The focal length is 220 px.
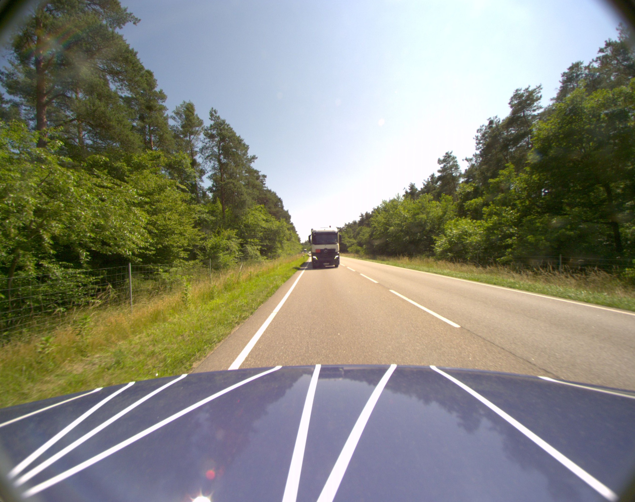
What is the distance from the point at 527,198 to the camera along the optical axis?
18.1 metres

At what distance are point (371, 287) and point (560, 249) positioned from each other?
1179 cm

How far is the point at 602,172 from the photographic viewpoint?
1505cm

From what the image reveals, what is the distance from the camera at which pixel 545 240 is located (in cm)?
1207

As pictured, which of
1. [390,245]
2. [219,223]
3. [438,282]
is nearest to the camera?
[438,282]

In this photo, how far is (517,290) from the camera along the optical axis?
795 cm

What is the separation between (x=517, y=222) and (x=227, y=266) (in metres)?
21.9

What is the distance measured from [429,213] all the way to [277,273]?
24.8 meters

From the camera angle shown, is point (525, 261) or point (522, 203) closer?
point (525, 261)

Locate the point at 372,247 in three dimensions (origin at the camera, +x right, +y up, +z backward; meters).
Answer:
(11.81, 1.31, -48.50)

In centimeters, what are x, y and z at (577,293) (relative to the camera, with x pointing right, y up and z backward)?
(870, -133, -749)

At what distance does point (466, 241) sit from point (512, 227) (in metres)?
3.04

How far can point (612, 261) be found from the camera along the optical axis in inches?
436

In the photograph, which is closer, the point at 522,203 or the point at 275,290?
the point at 275,290

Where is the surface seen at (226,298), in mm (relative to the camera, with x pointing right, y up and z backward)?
(-3320, -1610, -8016)

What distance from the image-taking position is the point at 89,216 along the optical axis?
618 cm

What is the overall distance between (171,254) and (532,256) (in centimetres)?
2036

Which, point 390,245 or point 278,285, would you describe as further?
point 390,245

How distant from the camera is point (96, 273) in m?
10.4

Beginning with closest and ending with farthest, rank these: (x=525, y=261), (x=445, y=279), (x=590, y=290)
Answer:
(x=590, y=290)
(x=445, y=279)
(x=525, y=261)

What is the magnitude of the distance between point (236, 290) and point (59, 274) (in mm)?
6325

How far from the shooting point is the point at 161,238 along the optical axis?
1313cm

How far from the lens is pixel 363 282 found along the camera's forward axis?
37.6 feet
